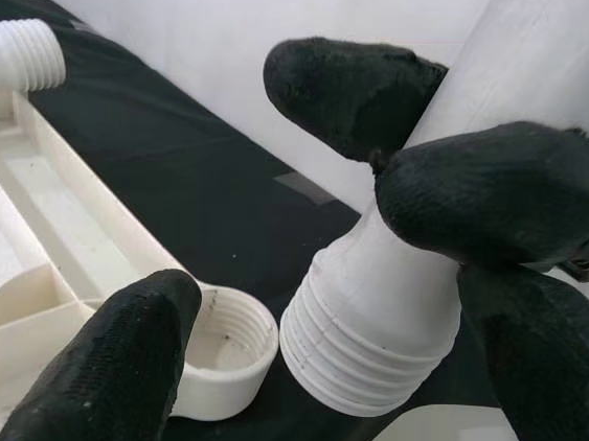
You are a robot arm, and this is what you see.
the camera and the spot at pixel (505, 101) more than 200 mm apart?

No

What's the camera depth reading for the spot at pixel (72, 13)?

862 mm

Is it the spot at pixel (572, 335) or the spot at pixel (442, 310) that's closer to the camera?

The spot at pixel (572, 335)

